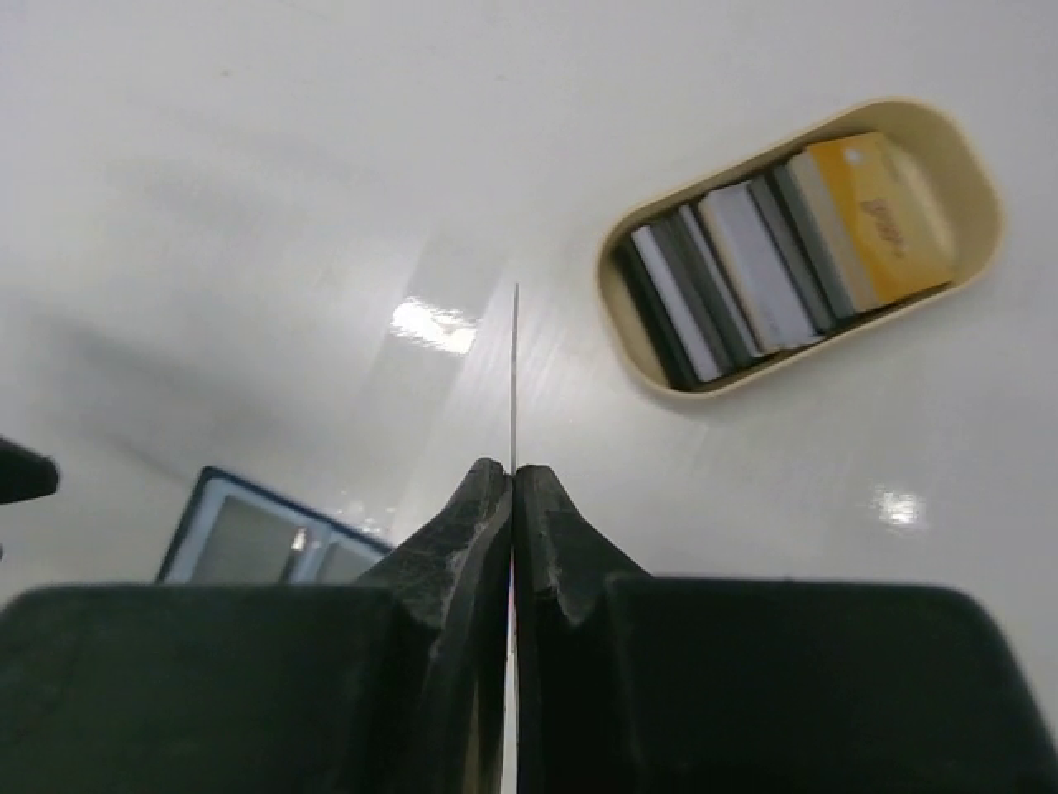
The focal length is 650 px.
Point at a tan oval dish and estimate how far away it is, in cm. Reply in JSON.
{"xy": [938, 164], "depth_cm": 33.2}
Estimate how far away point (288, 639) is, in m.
0.031
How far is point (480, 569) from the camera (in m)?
0.081
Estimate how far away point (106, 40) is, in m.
0.416
